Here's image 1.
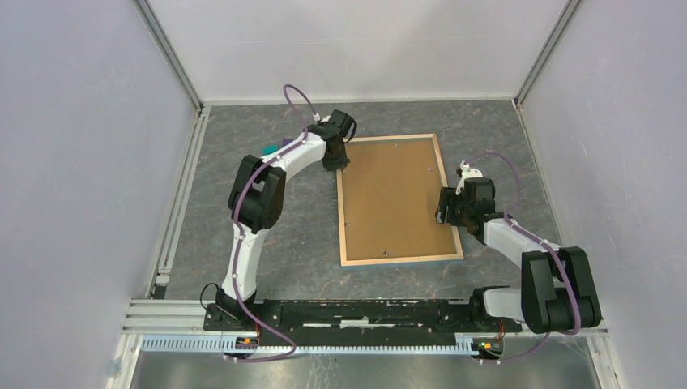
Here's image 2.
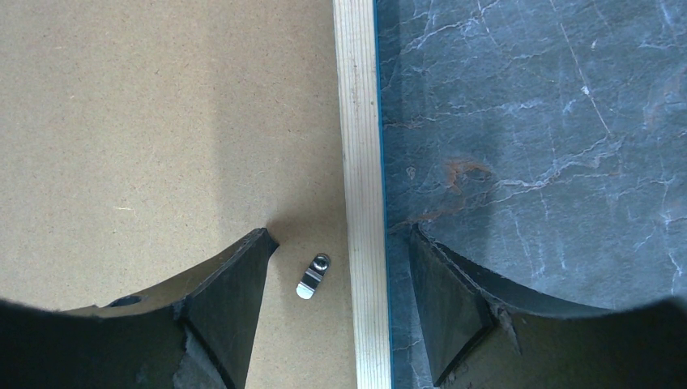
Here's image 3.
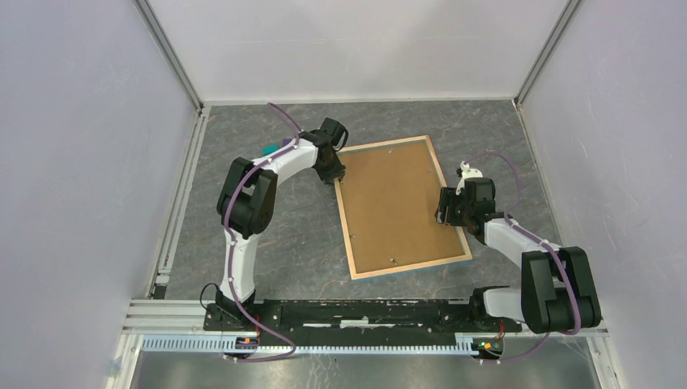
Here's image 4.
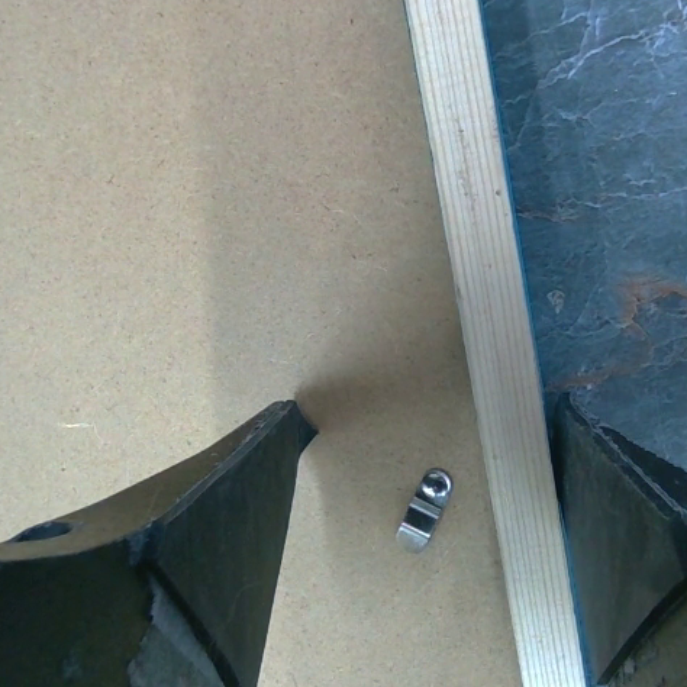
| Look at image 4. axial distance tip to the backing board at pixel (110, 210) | 4.0 cm. |
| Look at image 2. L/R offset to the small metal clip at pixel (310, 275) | Left by 1.2 cm. |
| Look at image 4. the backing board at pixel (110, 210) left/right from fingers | Left by 7.7 cm. |
